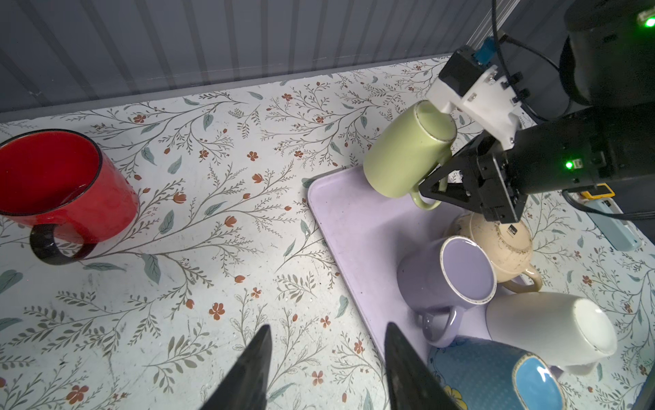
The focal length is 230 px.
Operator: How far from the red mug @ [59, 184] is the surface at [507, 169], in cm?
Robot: 47.4
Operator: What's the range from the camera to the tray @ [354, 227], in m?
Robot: 0.351
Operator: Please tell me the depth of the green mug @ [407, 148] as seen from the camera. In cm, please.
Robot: 26.3
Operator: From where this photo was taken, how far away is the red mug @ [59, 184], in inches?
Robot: 10.4
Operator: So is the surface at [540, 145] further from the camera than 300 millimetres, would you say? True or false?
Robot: false
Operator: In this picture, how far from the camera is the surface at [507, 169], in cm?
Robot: 20.6
